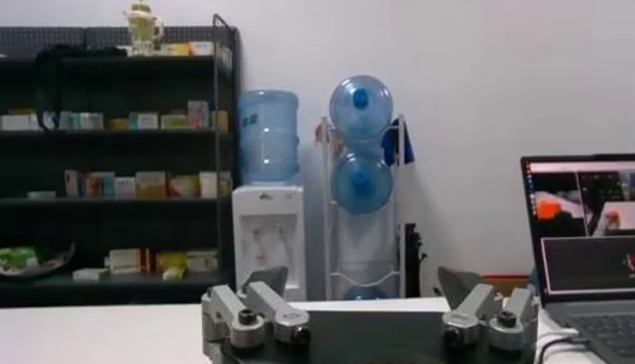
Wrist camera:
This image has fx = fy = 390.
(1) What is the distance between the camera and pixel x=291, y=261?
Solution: 1.72 m
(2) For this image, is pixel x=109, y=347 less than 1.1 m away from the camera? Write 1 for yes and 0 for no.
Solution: 1
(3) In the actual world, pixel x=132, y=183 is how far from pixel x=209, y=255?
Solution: 0.52 m
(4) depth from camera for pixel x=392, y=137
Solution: 1.72 m
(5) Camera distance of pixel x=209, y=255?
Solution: 1.97 m
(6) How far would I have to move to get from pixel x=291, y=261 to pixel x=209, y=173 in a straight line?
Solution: 0.55 m
